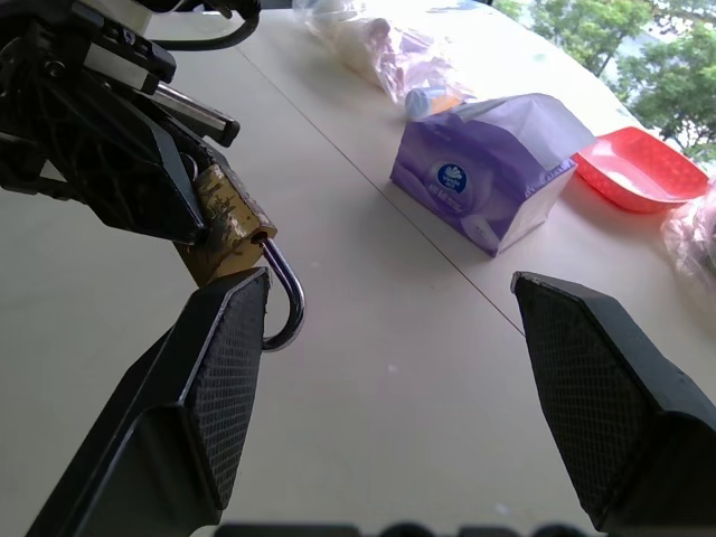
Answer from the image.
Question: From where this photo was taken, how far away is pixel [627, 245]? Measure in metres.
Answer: The depth is 0.418 metres.

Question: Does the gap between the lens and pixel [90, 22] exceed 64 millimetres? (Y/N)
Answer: Y.

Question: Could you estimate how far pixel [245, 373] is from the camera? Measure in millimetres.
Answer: It's roughly 82 millimetres from the lens.

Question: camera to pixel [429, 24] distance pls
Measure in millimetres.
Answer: It's about 523 millimetres away.

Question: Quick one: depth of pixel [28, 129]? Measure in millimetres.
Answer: It's about 135 millimetres away.

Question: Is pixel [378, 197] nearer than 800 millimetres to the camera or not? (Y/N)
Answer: Y.

